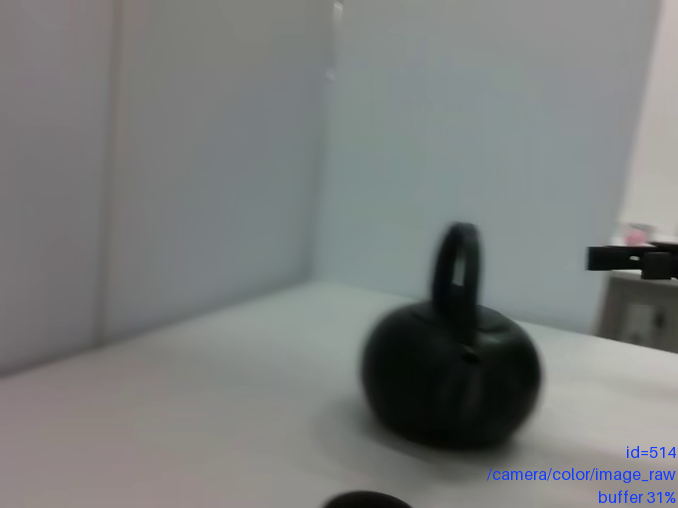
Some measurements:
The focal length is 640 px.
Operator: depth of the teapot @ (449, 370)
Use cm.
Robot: 42.1 cm
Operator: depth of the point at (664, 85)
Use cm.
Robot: 160.5 cm
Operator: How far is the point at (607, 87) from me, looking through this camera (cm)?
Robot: 76.6 cm
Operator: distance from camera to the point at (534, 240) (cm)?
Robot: 82.6 cm
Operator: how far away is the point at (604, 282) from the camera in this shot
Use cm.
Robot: 79.8 cm
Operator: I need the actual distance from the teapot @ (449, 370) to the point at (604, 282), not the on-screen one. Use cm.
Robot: 45.9 cm
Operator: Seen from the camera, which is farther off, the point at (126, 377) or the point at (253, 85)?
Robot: the point at (253, 85)
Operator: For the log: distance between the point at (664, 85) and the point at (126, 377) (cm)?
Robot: 154.5 cm
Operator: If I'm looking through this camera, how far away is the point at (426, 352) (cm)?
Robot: 43.6 cm
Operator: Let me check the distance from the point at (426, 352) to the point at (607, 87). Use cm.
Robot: 49.7 cm
